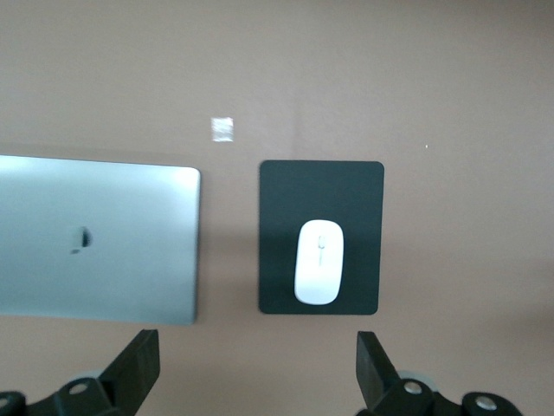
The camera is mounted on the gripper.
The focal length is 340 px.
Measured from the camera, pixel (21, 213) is 430 mm away.
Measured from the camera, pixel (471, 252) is 444 mm away.
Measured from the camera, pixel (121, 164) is 424 mm away.
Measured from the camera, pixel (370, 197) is 436 mm away.
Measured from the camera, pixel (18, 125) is 426 mm away.
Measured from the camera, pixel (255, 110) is 424 mm away.
